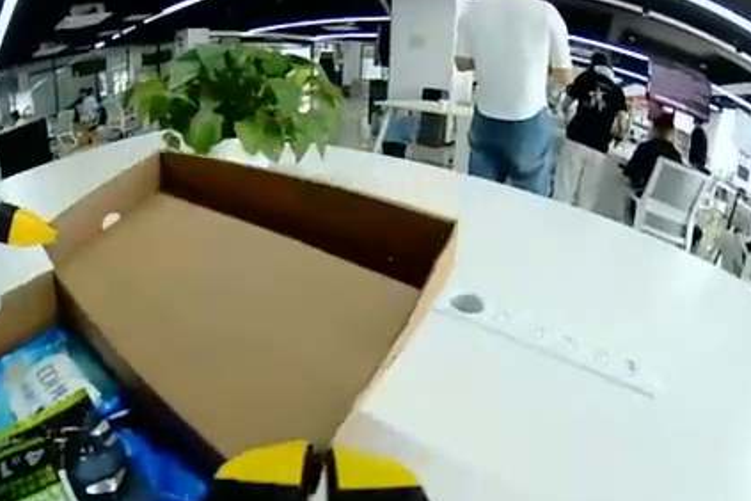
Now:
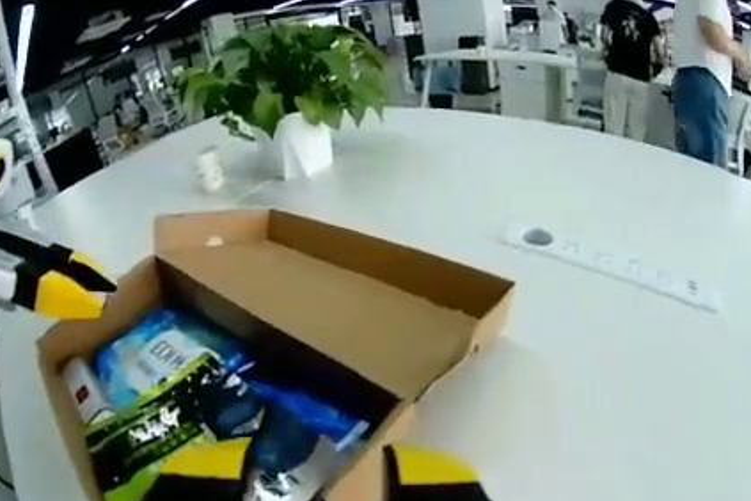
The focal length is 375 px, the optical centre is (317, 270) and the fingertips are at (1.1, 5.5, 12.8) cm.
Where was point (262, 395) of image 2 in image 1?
[128, 451]
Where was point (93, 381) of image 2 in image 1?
out of view
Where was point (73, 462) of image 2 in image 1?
out of view
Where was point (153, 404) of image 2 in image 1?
[23, 436]
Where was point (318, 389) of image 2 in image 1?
[187, 457]
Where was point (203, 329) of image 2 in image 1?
[90, 359]
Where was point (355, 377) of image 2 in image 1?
[213, 455]
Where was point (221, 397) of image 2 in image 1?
[86, 444]
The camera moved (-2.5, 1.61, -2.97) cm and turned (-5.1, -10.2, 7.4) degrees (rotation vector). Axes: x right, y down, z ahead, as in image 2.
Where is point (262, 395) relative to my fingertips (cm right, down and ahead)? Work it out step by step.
Match in image 1: (128, 451)
Lens distortion: too large to triangulate
Depth ≈ 22.1 cm
Right of the camera ≈ -3.3 cm
Down from the camera ≈ 7.7 cm
Offset = (right, down, depth) - fingertips = (-3.3, 7.7, 22.1) - (1.1, 5.5, 12.8) = (-4.4, 2.2, 9.3) cm
Between the fingers? no
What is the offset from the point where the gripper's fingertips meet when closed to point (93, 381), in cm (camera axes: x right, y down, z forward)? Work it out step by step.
Match in image 1: out of view, so can't triangulate
Depth ≈ 28.2 cm
Right of the camera ≈ -20.0 cm
Down from the camera ≈ 9.9 cm
Offset = (right, down, depth) - fingertips = (-20.0, 9.9, 28.2) - (1.1, 5.5, 12.8) = (-21.1, 4.4, 15.4) cm
Between the fingers? no
